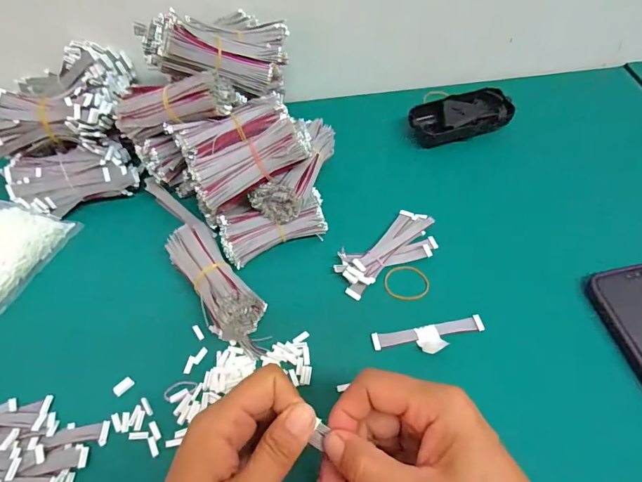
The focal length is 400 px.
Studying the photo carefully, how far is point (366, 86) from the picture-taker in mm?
530

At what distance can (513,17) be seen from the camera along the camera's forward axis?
50.1 centimetres

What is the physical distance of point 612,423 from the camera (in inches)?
16.76

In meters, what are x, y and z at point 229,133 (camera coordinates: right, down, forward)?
(-0.078, -0.091, 0.342)

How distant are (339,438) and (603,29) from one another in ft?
1.93

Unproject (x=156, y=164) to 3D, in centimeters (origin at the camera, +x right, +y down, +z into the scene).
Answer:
(-15.2, -7.1, 37.1)

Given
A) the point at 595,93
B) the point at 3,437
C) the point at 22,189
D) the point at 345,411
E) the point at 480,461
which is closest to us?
the point at 480,461

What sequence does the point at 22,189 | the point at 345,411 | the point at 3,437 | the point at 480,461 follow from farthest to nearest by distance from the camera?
the point at 22,189, the point at 3,437, the point at 345,411, the point at 480,461

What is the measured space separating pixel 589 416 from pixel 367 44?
0.51 m

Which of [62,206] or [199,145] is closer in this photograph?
[199,145]

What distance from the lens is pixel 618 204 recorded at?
466mm

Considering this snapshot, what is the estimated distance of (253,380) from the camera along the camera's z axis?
8.45 inches

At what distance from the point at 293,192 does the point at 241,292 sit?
92mm

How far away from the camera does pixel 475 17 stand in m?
0.50

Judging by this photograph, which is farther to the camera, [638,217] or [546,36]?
[546,36]

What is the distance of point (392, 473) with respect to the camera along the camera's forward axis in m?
0.18

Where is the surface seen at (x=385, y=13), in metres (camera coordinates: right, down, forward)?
(0.081, -0.282, 0.498)

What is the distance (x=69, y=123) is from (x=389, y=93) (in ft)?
1.23

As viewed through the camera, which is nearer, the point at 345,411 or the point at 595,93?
the point at 345,411

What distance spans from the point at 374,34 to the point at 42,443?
1.746ft

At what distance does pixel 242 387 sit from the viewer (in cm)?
21.2

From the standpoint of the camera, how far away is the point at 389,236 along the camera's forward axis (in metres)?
0.37

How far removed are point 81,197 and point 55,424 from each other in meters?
0.21
